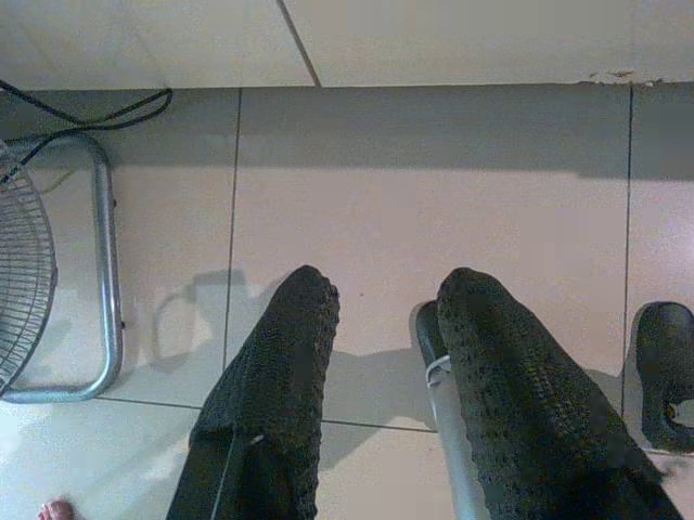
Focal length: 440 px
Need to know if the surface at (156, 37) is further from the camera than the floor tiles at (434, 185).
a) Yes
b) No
b)
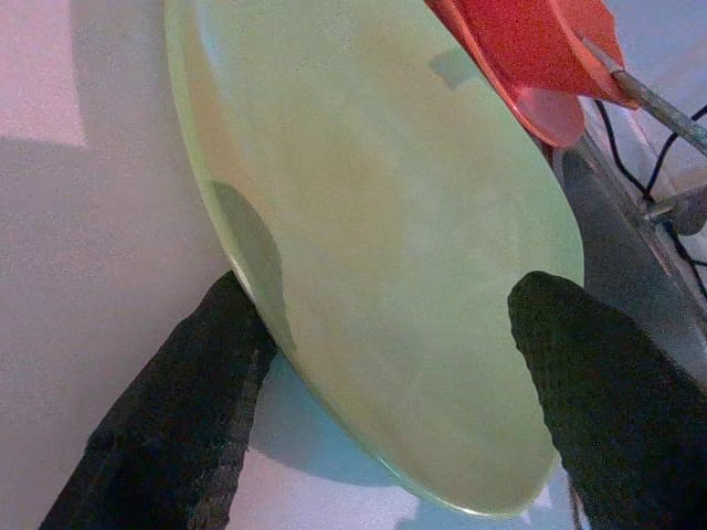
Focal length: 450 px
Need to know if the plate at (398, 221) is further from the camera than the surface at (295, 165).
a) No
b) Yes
b)
